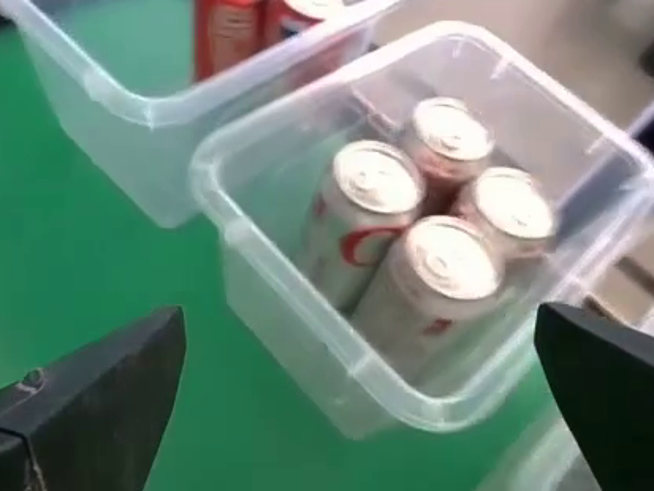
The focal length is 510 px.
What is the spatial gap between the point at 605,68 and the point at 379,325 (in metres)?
2.436

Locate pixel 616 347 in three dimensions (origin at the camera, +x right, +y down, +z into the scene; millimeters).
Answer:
(47, 17, 83)

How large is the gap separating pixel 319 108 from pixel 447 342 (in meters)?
0.158

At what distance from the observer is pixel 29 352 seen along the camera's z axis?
1.089ft

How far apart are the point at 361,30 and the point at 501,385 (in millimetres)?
251

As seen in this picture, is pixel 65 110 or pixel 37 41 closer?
pixel 37 41

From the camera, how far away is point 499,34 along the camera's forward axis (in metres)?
2.248

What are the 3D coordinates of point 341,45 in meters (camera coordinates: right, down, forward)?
(0.010, -0.135, 0.347)

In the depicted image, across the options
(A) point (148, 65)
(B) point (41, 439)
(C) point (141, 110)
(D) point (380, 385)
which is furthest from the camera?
(A) point (148, 65)

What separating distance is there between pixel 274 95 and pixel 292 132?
1.92 inches

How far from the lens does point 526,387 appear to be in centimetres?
39.5

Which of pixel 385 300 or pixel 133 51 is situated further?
pixel 133 51

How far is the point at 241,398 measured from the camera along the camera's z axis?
0.345 meters

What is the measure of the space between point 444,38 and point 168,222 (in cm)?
24.5

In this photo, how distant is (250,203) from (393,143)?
0.111 metres

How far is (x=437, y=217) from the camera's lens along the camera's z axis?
0.303m

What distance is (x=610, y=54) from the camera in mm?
2335

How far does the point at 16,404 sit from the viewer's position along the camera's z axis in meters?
0.065

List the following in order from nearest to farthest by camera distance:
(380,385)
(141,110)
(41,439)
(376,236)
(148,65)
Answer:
(41,439) → (380,385) → (141,110) → (376,236) → (148,65)

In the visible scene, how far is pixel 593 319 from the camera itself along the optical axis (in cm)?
9.5

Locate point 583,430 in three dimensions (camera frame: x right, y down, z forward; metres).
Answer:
(0.046, 0.033, 0.093)

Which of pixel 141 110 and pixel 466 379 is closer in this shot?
pixel 466 379

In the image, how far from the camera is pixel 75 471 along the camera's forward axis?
0.067 meters
